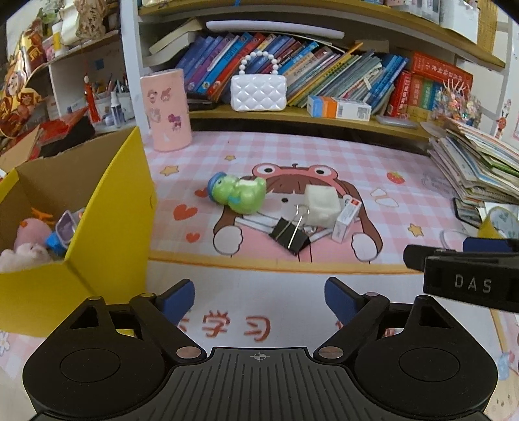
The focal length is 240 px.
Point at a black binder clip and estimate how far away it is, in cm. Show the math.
Position in the image: (289, 232)
Edges: (282, 217), (309, 237)
Span in the image = √((309 - 282)² + (237 - 217)²) = 34 px
True span ≈ 3.8 cm
Distance = focal length · true span / span in the image = 240 · 3.8 / 34 = 26.8 cm
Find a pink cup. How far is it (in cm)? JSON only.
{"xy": [167, 110], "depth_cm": 38.9}
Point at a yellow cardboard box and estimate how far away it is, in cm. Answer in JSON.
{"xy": [107, 210], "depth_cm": 16.2}
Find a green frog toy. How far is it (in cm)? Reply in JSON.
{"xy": [238, 193], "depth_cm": 28.3}
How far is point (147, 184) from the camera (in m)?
0.279
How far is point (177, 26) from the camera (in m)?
0.445
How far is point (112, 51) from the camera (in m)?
0.610
